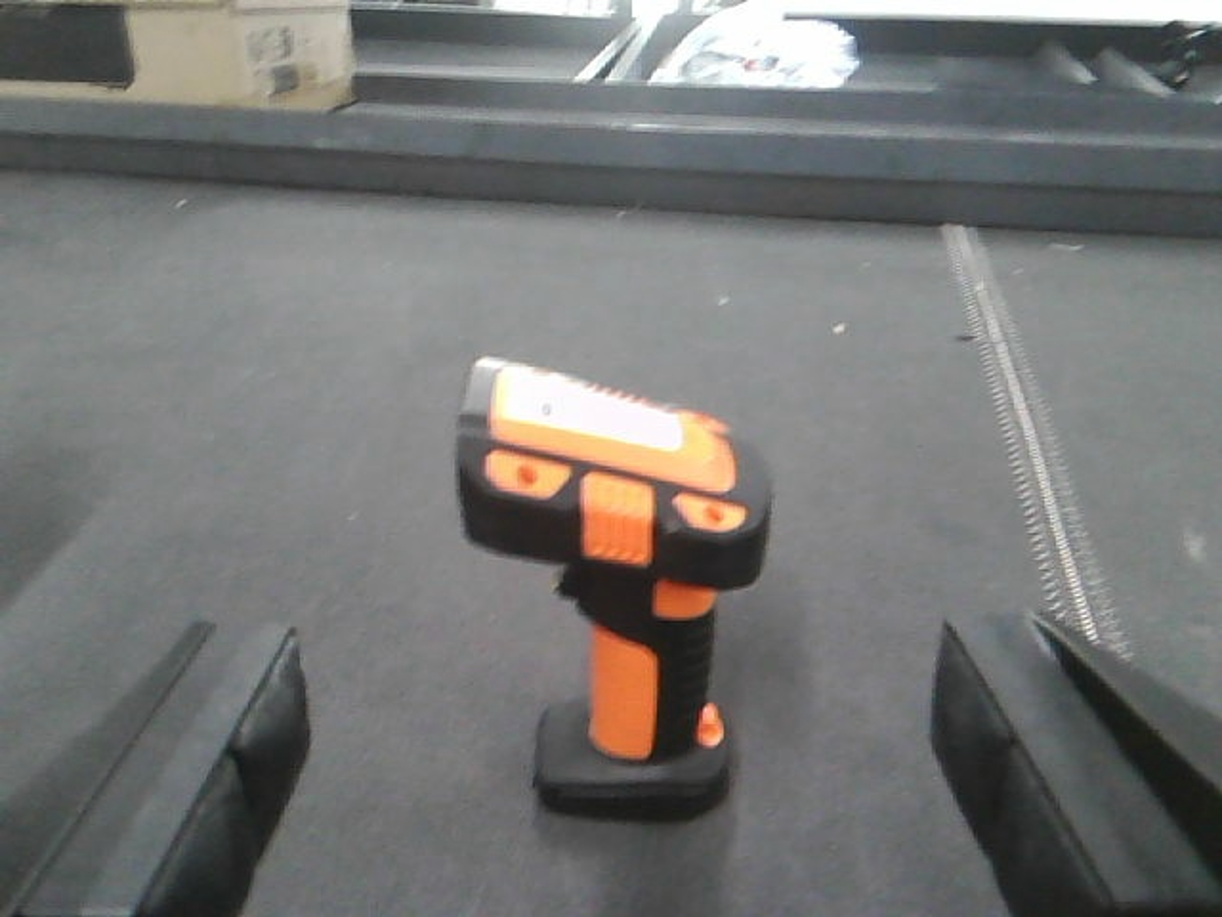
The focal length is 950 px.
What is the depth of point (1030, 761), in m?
0.089
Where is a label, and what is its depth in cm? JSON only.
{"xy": [545, 400], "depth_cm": 29.1}
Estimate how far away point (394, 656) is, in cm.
44.3
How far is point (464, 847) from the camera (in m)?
0.362
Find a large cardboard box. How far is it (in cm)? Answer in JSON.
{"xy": [197, 52], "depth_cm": 94.1}
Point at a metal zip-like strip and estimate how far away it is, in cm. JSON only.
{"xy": [1075, 593], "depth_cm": 47.3}
